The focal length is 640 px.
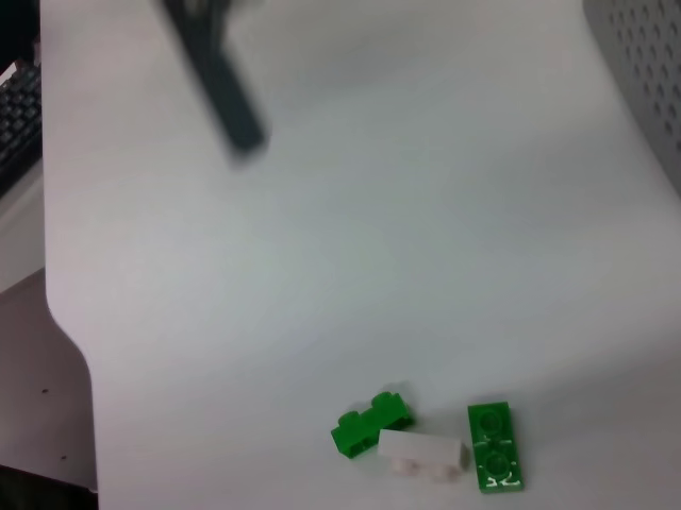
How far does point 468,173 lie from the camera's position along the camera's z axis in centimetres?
30.3

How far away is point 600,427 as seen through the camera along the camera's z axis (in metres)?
0.239

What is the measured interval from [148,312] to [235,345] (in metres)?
0.055

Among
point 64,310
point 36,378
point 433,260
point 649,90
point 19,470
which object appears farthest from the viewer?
point 19,470

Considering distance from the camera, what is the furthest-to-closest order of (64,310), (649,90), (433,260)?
(64,310) → (433,260) → (649,90)

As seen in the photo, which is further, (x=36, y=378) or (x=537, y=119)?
(x=36, y=378)

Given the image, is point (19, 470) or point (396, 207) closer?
point (396, 207)

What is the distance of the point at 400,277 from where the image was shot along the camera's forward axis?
29.0 centimetres

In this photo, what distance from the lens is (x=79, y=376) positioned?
2.586 feet

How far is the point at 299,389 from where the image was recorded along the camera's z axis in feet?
0.923

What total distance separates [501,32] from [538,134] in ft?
0.226

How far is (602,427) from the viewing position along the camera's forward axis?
238mm

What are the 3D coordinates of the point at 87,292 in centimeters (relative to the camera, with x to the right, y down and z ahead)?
(-13.7, 1.9, 34.2)

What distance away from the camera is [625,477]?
0.229 metres

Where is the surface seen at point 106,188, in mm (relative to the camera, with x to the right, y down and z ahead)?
(-138, -40, 372)

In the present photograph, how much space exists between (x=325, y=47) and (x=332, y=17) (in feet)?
0.073

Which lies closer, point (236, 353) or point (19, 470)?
point (236, 353)

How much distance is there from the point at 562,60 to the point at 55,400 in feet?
2.389

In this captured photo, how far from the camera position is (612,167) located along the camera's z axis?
28.3 centimetres

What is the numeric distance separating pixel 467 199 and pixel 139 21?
0.883ft

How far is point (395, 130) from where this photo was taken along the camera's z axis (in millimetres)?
328

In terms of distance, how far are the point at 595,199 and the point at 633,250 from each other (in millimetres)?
28

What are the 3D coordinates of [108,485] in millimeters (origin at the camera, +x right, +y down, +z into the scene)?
(-106, 101, 289)
